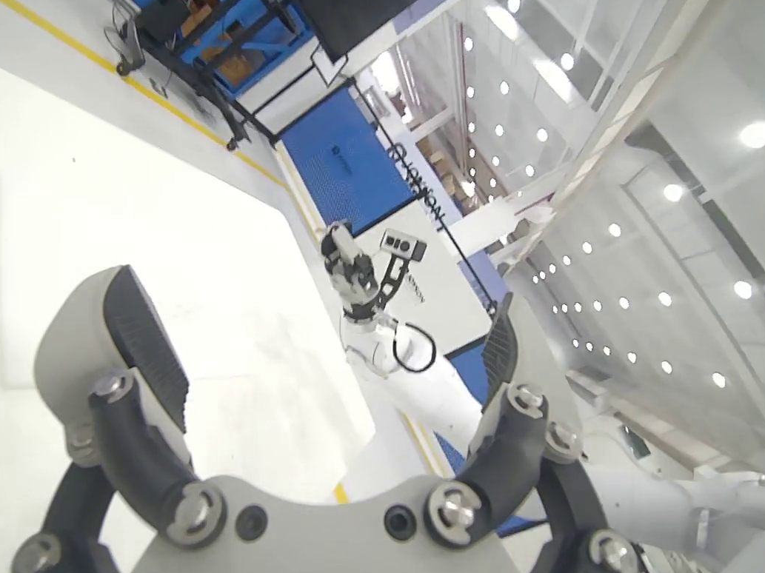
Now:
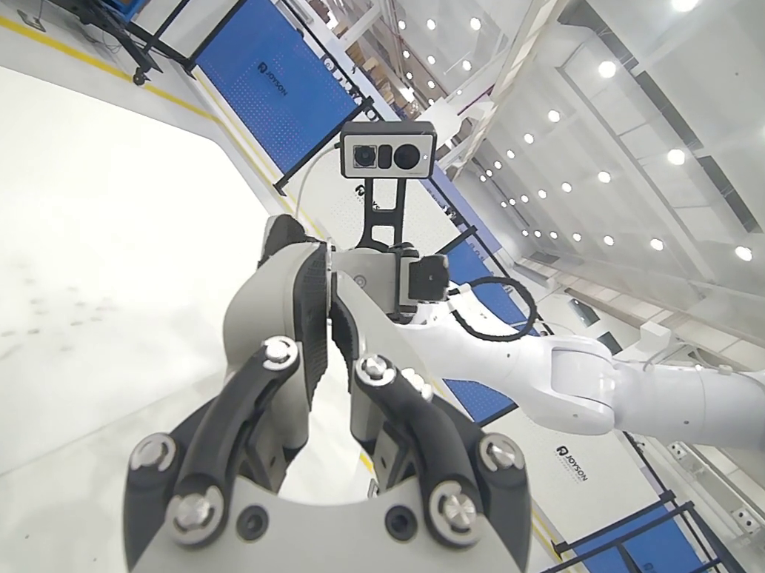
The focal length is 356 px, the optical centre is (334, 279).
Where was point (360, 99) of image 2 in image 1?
[417, 188]
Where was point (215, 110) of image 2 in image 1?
[287, 179]
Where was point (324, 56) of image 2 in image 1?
[390, 148]
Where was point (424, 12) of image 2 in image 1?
[494, 119]
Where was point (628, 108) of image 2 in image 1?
[692, 233]
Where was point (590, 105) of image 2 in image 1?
[653, 224]
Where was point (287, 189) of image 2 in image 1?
hidden
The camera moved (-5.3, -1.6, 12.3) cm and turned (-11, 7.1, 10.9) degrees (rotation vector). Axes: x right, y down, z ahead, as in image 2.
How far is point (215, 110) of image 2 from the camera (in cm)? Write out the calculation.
In image 1: (287, 179)
Lens distortion: small
Corrected for the turn = (287, 179) rotated by (11, -7.1, -10.9) degrees = (209, 113)
Shift in x = 209 - 215 = -6 px, too small to triangulate
Depth by eye: about 340.8 cm
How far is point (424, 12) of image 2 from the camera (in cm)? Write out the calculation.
In image 1: (494, 119)
Lens distortion: too large to triangulate
Depth by eye: about 583.4 cm
